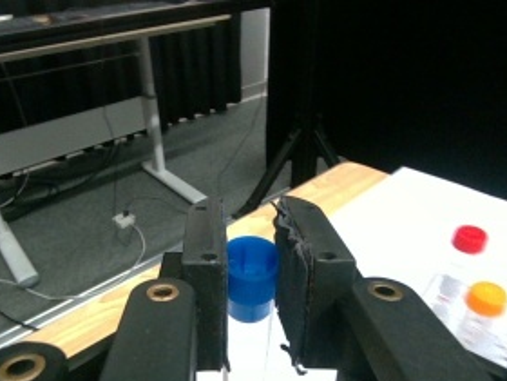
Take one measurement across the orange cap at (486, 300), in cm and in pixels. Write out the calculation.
Actual span ~ 1.9 cm
Edges: (480, 312), (494, 285)
Span in the image = sqrt((494 - 480)**2 + (312 - 285)**2) = 30 px
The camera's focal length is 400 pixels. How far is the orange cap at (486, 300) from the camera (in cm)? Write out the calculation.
Distance from the camera = focal length * actual span / span in the image = 400 * 1.9 / 30 = 25.3 cm
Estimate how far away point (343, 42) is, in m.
1.285
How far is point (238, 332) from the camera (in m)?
0.097
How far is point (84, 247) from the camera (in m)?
1.513
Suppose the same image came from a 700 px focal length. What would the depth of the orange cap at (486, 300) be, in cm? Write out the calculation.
Distance from the camera = focal length * actual span / span in the image = 700 * 1.9 / 30 = 44.3 cm
